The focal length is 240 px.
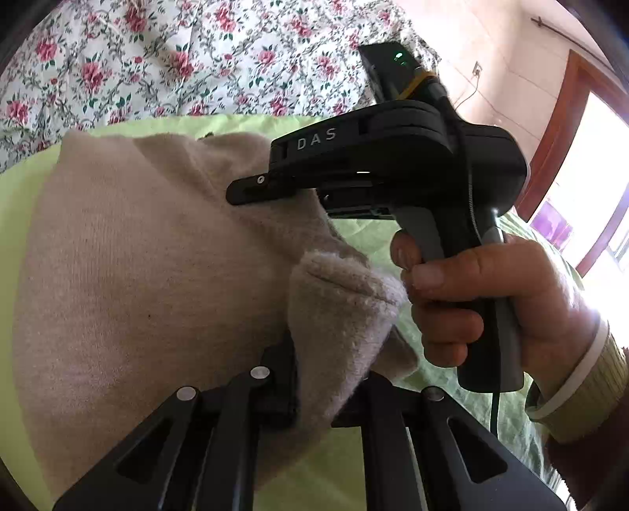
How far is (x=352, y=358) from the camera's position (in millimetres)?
71

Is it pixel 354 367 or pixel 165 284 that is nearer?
pixel 354 367

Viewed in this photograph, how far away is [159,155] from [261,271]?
132mm

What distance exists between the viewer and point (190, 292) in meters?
0.113

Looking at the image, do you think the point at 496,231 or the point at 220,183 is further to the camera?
the point at 220,183

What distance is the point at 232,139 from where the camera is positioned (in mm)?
184

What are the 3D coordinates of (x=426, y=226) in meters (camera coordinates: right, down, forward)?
(0.056, -0.019, 0.106)

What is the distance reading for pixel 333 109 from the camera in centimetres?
44.8

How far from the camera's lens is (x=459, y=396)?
0.128m

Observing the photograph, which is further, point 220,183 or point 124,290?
point 220,183

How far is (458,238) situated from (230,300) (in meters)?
0.116

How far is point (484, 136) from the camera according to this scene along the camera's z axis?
0.070m

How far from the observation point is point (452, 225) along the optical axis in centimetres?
9.7

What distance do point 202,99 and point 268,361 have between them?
394 mm

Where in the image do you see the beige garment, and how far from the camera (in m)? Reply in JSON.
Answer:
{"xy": [149, 267], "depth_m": 0.109}

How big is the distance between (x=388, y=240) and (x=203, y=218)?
16.7 centimetres

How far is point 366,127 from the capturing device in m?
0.080

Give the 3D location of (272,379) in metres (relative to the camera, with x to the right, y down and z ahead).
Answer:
(-0.013, 0.039, 0.076)
